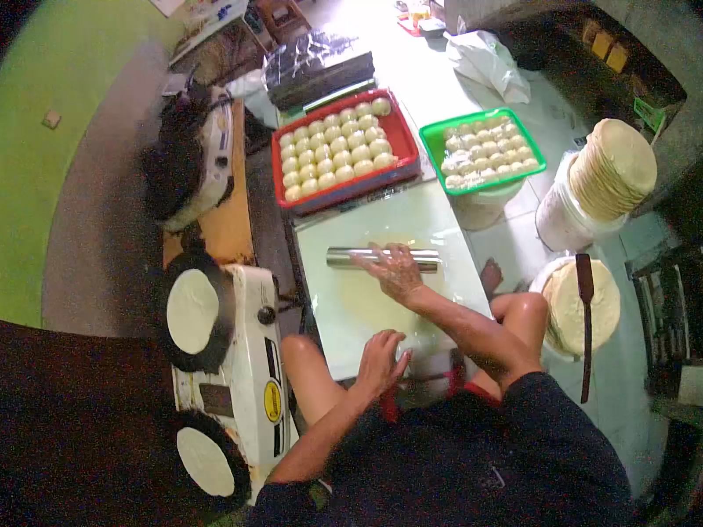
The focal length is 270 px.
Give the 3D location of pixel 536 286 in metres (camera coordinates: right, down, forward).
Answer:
(0.520, 0.065, 0.631)

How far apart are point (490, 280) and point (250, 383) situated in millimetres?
924

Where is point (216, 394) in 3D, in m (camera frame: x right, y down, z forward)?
(-0.366, 0.348, 0.598)

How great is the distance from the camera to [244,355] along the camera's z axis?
1.977 feet

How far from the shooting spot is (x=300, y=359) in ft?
1.989

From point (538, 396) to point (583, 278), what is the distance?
424mm

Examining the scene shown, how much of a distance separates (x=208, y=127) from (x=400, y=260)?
908 millimetres

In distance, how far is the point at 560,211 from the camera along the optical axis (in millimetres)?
686

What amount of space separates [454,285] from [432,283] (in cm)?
5.2

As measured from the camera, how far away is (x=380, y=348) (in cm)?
51.6

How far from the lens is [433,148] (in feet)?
2.464

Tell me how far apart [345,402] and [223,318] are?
36.8 centimetres

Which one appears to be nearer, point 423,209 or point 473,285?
point 473,285

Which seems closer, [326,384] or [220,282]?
[326,384]

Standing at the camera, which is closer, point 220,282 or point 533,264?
point 220,282

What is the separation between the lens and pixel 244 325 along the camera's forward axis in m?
0.615

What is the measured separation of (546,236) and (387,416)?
91.7 centimetres

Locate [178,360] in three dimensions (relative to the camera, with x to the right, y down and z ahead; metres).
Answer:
(-0.505, 0.280, 0.630)

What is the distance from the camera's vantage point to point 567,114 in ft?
3.065

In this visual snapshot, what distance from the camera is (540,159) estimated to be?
63.7 cm

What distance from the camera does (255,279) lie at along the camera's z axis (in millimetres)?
663
